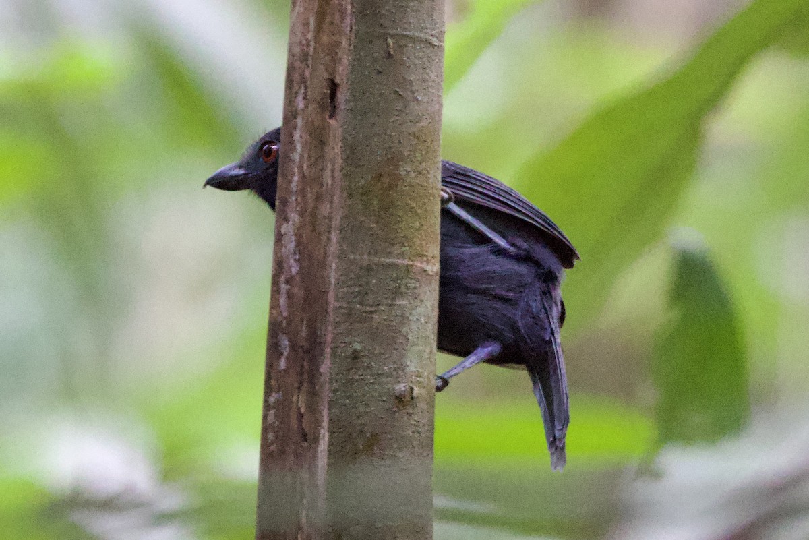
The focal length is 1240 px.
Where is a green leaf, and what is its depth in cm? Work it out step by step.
Position in the image: (700, 356)
Opposite edges: (696, 247), (701, 439)
Span in pixels = √((701 - 696)² + (439 - 247)²) = 192 px
Physical span ≈ 8.2 cm
Depth = focal length × physical span / span in pixels = 1240 × 8.2 / 192 = 53.0 cm
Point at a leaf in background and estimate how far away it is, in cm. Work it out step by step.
Position in the image: (527, 437)
Opposite edges: (435, 435), (654, 433)
Span in pixels = √((654 - 435)² + (435 - 433)²) = 219 px
Physical span ≈ 9.3 cm
Depth = focal length × physical span / span in pixels = 1240 × 9.3 / 219 = 52.7 cm
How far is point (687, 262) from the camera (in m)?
0.536
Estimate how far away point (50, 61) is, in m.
0.688
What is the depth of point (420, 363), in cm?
69.6
